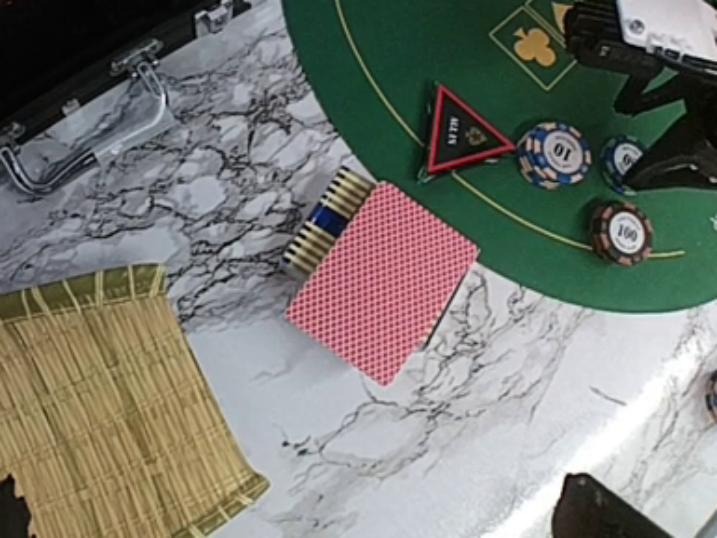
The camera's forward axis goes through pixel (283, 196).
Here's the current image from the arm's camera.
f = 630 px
1. Quick one: the red-backed card deck relative to the gripper fingertips, in centimetres, axes x right, y down, z forward?
[4.4, 0.0, 21.4]
2. Find x, y, z, in centimetres, such that the dark red-edged triangle is at the fingertip point plus (x, y, z) along the camera axes x right, y down, z forward.
[10.8, -8.8, 27.3]
